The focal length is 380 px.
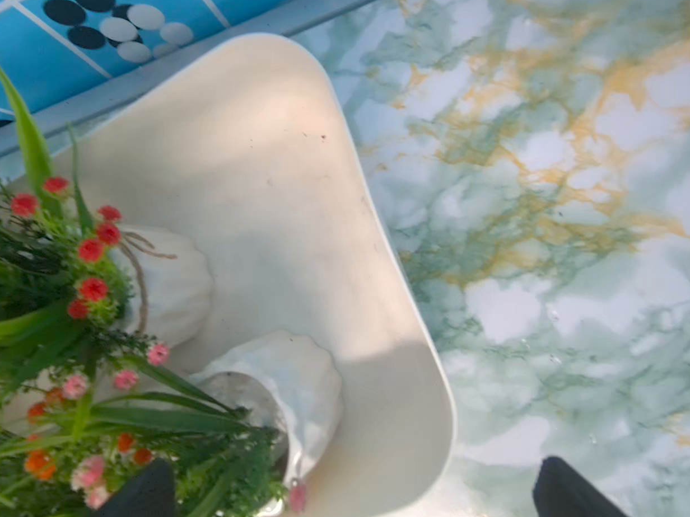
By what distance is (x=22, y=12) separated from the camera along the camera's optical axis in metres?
0.27

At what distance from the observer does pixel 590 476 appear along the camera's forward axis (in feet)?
0.79

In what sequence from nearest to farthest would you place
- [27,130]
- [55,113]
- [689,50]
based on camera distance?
[27,130]
[689,50]
[55,113]

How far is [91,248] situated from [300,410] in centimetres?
12.8

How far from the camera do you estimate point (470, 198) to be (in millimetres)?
258

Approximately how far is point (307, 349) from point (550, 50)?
0.804ft

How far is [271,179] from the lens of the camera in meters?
0.28

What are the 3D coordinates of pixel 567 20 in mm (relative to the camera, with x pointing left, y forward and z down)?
(-144, 248, -145)

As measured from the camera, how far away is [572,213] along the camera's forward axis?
246 mm

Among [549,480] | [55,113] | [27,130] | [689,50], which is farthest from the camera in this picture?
[55,113]

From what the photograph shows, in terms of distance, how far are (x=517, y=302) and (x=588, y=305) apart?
0.04m

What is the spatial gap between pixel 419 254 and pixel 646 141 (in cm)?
15.4

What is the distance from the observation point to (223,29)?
320 mm

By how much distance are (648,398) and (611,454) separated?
4.1 centimetres

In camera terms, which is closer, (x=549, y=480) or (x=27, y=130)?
(x=549, y=480)

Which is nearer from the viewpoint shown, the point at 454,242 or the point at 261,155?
the point at 454,242

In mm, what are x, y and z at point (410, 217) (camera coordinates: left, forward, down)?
(-46, 265, -27)

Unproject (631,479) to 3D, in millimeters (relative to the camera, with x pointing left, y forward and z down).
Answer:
(-183, 237, 132)

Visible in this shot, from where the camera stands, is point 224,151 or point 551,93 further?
point 224,151

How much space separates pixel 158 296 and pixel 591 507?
23.1cm

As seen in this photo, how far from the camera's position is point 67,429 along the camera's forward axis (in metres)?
0.17

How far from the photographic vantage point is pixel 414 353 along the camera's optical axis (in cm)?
26.2

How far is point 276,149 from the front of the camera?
0.927 feet
